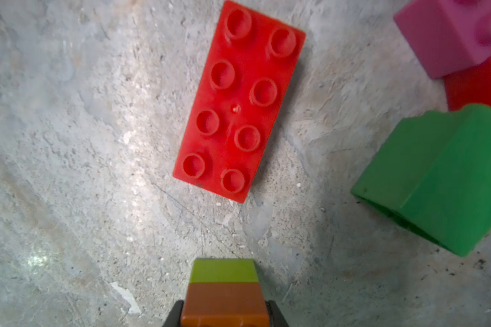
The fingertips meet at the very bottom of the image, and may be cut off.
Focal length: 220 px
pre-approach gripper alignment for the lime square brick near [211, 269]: left: 0 centimetres; up: 1 centimetre
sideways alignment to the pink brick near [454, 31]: right: 8 centimetres
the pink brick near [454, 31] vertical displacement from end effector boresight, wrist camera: up: 10 centimetres
